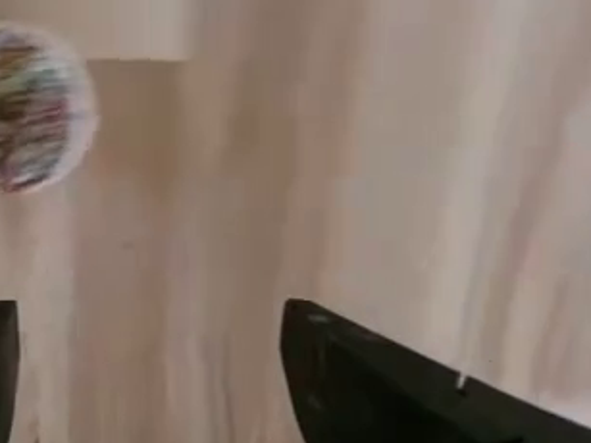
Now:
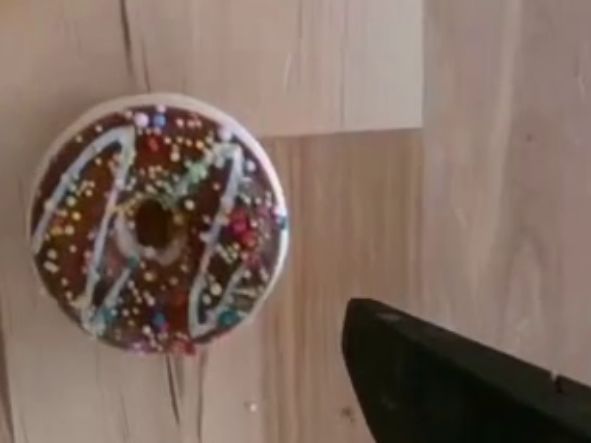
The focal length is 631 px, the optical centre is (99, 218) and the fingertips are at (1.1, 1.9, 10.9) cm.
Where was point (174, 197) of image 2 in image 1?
[11, 91]
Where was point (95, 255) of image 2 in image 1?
out of view
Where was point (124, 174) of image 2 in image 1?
out of view
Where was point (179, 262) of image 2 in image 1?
[11, 134]
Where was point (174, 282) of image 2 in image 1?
[6, 146]
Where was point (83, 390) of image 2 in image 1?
out of view
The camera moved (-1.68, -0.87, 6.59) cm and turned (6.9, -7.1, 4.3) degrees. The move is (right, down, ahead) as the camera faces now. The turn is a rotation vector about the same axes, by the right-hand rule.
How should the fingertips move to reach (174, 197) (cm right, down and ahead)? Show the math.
In image 1: (11, 91)
Lens distortion: small
With the camera's turn undone = (11, 91) rotated by (-6.9, 7.1, -4.3) degrees = (84, 173)
Disparity in x = 84 - 174 = -90 px
Pixels from centre = 84 - 99 = -15 px
Depth = (focal length · move right - pixels from centre · move ahead) / disparity = (631 · (-1.68) - (-15) · 6.59) / (-90) = (-1060.08 - (-98.85)) / (-90) = -961.23 / (-90) = 10.7 cm
Right of the camera = (x - centre x) · depth / focal length = (174 - 99) · 10.7 / 631 = 1.3 cm
Down from the camera = (y - centre y) · depth / focal length = (197 - 218) · 10.7 / 631 = -0.4 cm
From the fingertips = (right, down, depth) - fingertips = (1.3, -0.4, 10.7) - (1.1, 1.9, 10.9) = (0.2, -2.3, -0.2) cm
Would the fingertips close on that exact spot? no
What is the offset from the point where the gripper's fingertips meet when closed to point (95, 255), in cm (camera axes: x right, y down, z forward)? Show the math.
In image 1: out of view, so can't triangulate
Estimated depth ≈ 10.7 cm
Right of the camera = (x - centre x) · depth / focal length = (95 - 99) · 10.7 / 631 = -0.1 cm
Down from the camera = (y - centre y) · depth / focal length = (255 - 218) · 10.7 / 631 = 0.6 cm
From the fingertips = (right, down, depth) - fingertips = (-0.1, 0.6, 10.7) - (1.1, 1.9, 10.9) = (-1.2, -1.3, -0.2) cm
Would the fingertips close on that exact spot? maybe
